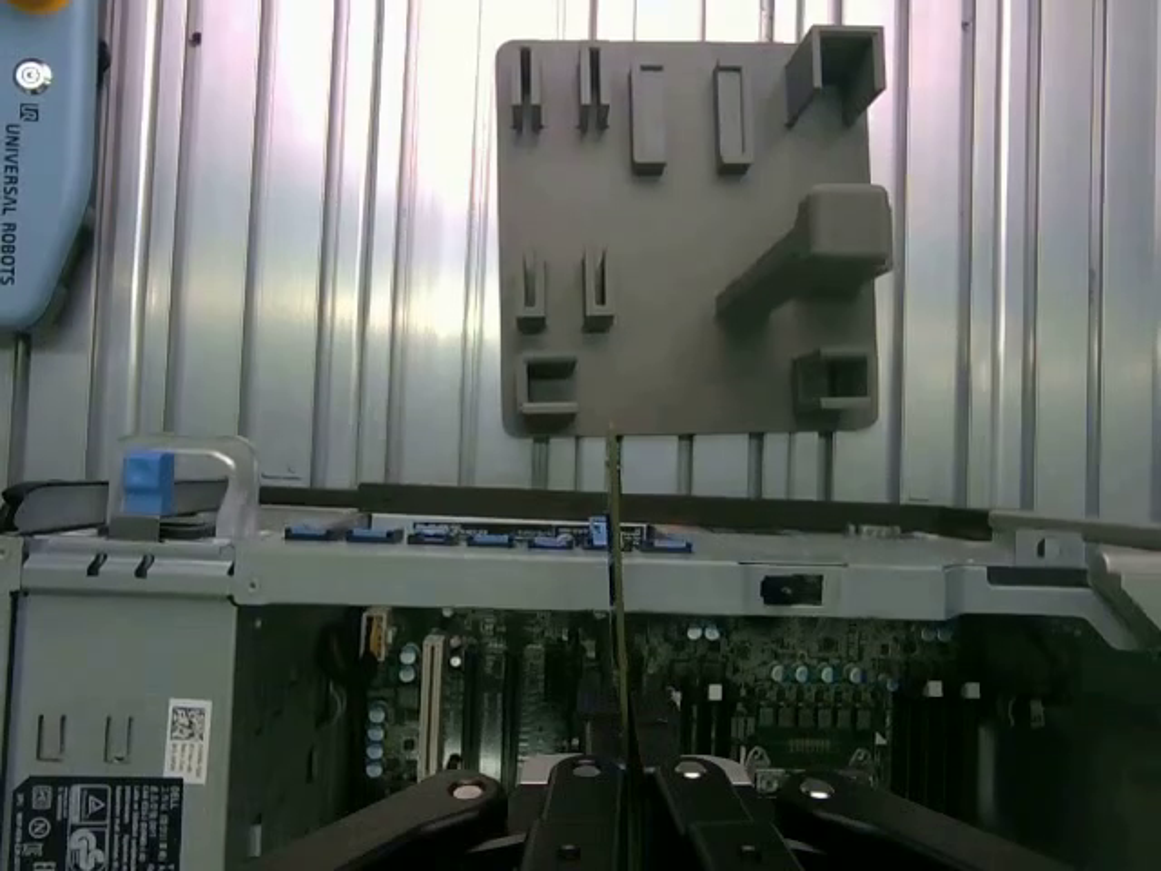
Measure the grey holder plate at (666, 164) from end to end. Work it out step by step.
True size: about 21.5 cm
Endpoints: (690, 45), (698, 433)
Size in the image = sqrt((698 - 690)^2 + (433 - 45)^2) = 388 px
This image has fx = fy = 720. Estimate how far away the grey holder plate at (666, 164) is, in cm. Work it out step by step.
Distance from the camera = focal length * true size / size in the image = 720 * 21.5 / 388 = 39.9 cm
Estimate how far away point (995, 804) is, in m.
0.371
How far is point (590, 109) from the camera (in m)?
0.388
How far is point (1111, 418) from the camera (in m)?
0.409
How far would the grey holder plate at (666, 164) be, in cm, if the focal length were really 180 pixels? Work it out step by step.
Distance from the camera = focal length * true size / size in the image = 180 * 21.5 / 388 = 10.0 cm
